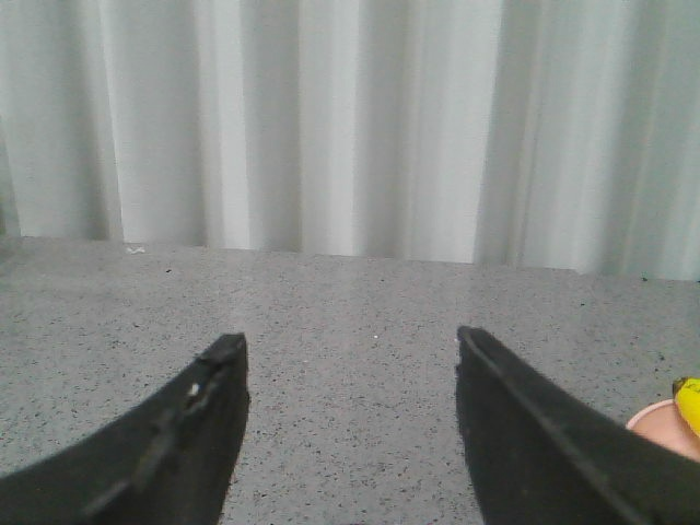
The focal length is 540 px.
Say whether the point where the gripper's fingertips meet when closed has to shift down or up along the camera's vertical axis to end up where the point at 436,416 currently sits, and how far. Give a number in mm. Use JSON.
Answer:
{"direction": "down", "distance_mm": 97}

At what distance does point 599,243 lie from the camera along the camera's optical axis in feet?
2.24

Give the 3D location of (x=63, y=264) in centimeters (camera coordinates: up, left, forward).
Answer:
(-2.9, 35.5, 67.4)

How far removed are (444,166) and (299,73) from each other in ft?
0.72

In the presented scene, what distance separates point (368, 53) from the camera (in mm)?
662

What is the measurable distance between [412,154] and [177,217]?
338 mm

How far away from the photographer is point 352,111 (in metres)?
0.69

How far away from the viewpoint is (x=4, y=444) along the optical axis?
1.197ft

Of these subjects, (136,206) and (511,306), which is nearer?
(511,306)

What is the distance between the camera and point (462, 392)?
11.0 centimetres

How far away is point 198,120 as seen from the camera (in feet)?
2.35

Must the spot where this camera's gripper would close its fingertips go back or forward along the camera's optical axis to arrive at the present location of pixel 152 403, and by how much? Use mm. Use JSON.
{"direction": "back", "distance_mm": 34}

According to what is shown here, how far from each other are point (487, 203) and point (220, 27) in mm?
401

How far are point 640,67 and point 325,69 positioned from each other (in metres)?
0.37

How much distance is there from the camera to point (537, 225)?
2.301 ft

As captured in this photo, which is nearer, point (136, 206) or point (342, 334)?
point (342, 334)

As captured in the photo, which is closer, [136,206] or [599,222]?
[599,222]

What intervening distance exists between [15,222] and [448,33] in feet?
2.13

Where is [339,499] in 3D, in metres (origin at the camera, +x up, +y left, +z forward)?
(-0.154, 0.007, 0.324)

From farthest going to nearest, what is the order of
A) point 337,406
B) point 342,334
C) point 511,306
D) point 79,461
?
point 511,306 > point 342,334 > point 337,406 > point 79,461

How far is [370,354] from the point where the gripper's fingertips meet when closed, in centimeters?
37.4

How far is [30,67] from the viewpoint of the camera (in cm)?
70.7

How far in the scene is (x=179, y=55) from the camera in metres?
0.69

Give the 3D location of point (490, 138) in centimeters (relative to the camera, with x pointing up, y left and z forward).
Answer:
(12.7, -17.3, 66.9)

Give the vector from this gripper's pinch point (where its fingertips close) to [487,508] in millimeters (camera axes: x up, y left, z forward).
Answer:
(-15, -25, -19)

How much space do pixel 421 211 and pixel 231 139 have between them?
0.27m

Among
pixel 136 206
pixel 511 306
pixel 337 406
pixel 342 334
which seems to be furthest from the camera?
pixel 136 206
